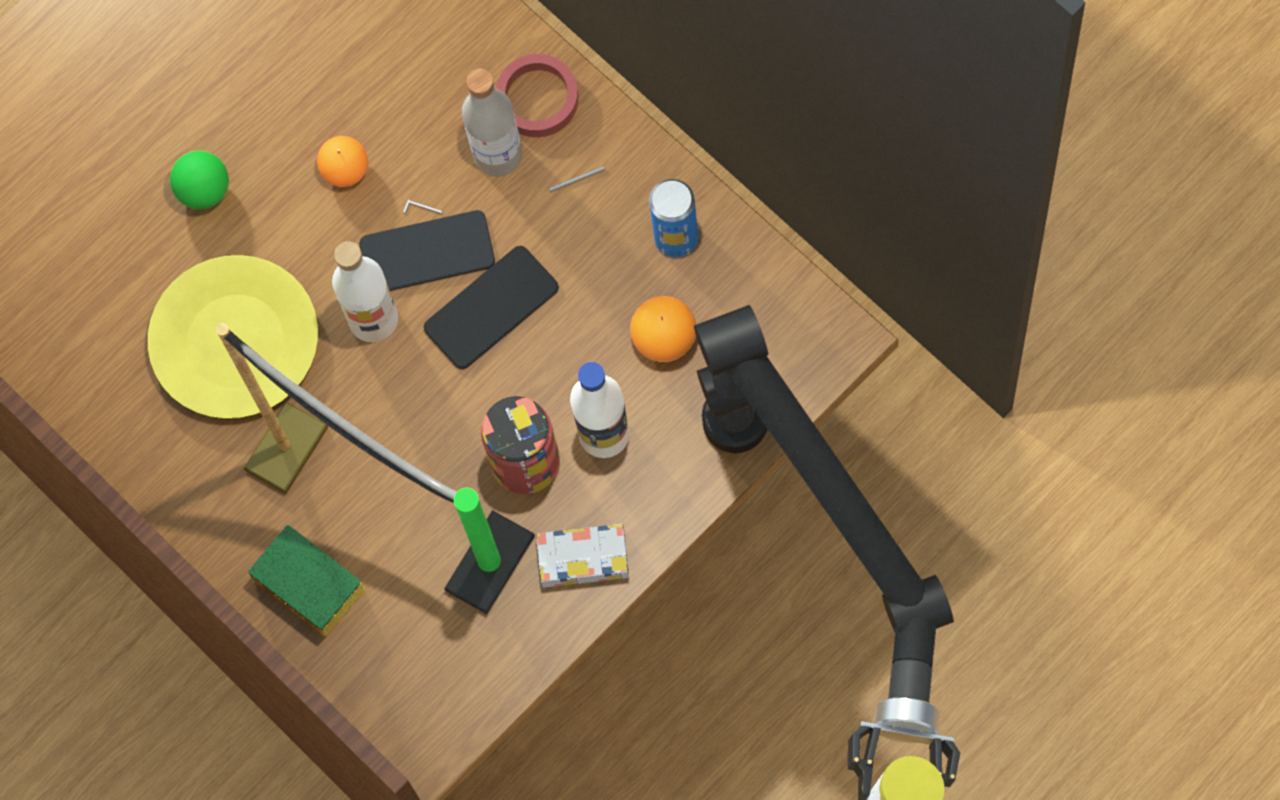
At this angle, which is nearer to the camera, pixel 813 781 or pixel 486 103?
pixel 486 103

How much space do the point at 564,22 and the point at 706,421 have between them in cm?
128.2

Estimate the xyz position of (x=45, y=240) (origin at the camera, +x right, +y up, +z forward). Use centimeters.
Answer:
(-72.1, 19.3, 413.3)

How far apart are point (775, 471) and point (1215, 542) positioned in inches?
24.89

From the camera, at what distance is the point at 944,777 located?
377.9 centimetres

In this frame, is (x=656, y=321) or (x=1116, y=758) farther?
(x=1116, y=758)

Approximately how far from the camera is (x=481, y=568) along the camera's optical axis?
13.004 ft

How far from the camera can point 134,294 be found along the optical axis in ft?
13.473

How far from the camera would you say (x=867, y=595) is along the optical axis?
483.3 centimetres

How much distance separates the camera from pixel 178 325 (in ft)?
13.394

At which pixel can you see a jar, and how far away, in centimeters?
(520,445), 387.6 centimeters

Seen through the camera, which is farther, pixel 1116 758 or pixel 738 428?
pixel 1116 758

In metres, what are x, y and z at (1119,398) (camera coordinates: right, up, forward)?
(0.689, 0.002, 4.899)

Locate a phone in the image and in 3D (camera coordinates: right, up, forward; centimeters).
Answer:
[431, 249], at (-25.1, 18.1, 409.5)

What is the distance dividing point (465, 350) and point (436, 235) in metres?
0.151

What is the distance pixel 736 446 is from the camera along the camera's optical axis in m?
3.979

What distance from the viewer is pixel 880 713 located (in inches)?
149.48

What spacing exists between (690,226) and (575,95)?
0.248 m

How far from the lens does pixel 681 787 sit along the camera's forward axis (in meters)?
4.766
